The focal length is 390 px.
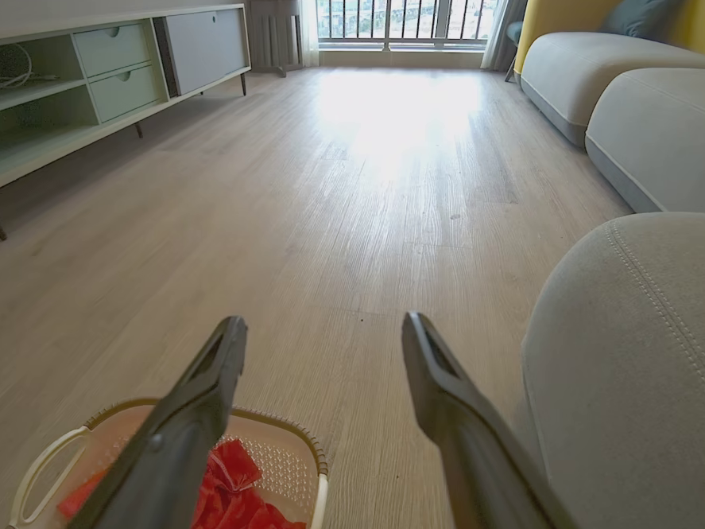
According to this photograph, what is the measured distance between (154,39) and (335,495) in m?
1.823

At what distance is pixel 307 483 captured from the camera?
416 mm

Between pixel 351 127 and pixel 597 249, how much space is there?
1.670 metres

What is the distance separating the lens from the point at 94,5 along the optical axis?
1.707m

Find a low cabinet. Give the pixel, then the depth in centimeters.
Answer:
(11,103), 101.3 centimeters

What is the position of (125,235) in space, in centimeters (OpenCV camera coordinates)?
(-65.6, -8.2, 108.7)

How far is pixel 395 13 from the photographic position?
3488 millimetres

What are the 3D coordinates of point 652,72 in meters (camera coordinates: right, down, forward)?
(0.913, -0.584, 1.236)

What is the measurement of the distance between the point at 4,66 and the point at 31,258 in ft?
2.291

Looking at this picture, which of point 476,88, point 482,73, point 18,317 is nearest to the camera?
point 18,317

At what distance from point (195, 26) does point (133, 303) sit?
1.607 m

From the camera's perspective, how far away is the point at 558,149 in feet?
5.442

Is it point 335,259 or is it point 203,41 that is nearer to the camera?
point 335,259

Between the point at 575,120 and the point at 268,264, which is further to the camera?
the point at 575,120

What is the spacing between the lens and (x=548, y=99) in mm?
1884

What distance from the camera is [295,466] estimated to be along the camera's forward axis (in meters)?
0.425

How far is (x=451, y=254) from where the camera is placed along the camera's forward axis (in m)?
1.019

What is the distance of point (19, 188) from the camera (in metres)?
1.367
